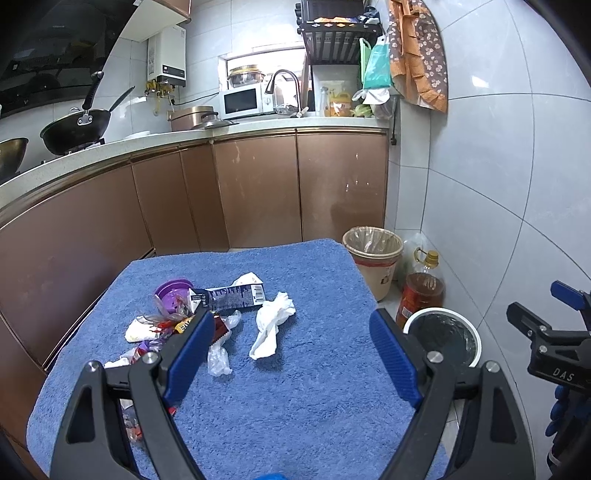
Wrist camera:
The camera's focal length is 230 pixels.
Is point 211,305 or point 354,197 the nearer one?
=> point 211,305
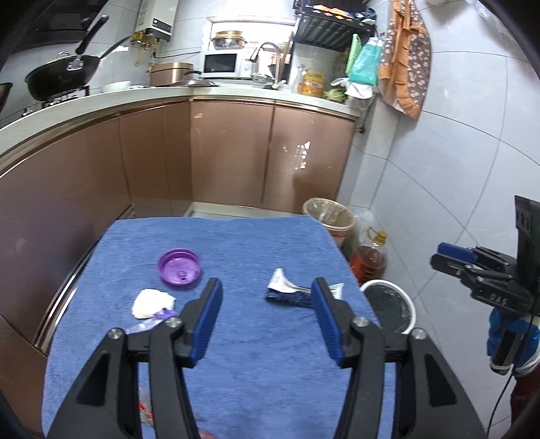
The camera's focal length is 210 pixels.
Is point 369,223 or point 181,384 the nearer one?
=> point 181,384
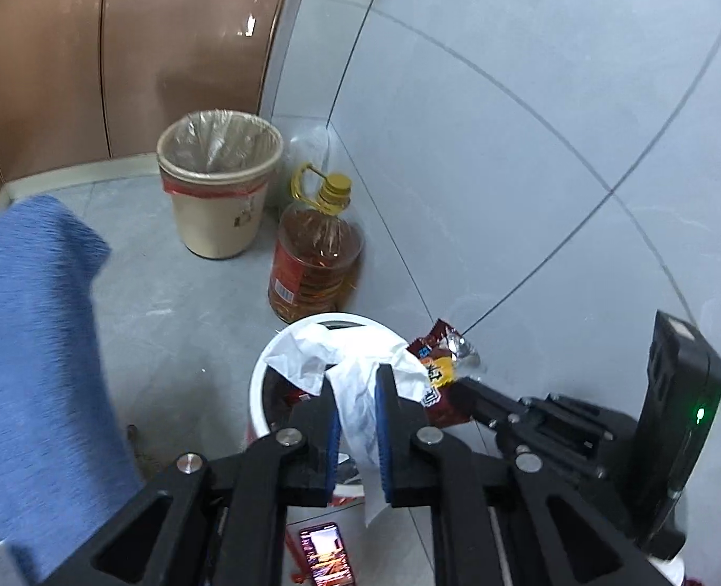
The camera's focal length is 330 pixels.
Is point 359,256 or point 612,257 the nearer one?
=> point 612,257
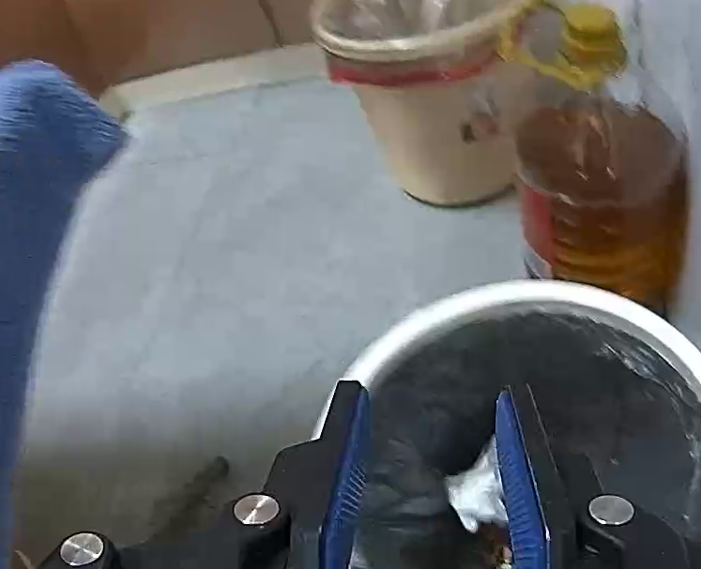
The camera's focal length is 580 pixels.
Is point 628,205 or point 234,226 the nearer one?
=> point 628,205
